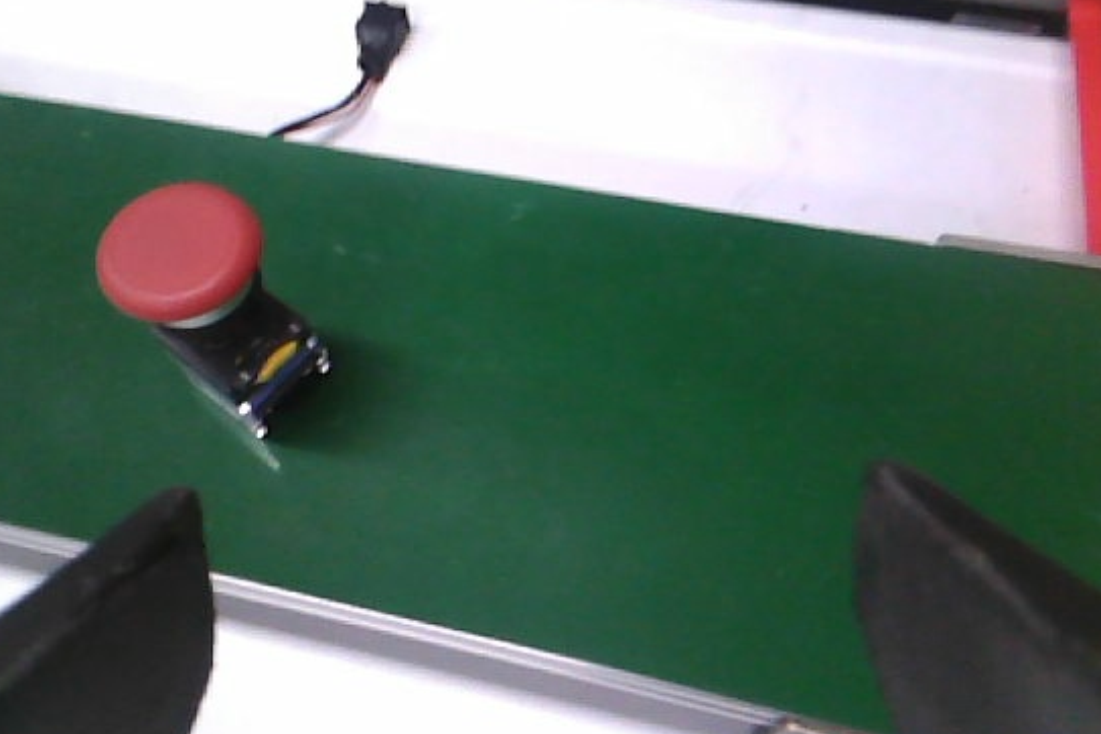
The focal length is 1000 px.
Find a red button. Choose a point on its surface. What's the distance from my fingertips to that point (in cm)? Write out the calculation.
Where the fingertips would meet: at (546, 554), depth ~ 11.7 cm
Red button: at (177, 254), depth ~ 22.2 cm
Forward = object depth - fingertip depth = 22.2 - 11.7 = 10.5 cm
Right of the fingertips ~ -7.9 cm
Down from the fingertips ~ -3.8 cm
Distance = sqrt(forward**2 + right**2 + down**2) = sqrt(10.5**2 + (-7.9)**2 + (-3.8)**2) = 13.7 cm
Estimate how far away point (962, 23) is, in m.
0.46
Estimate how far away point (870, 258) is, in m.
0.31
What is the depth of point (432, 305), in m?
0.31
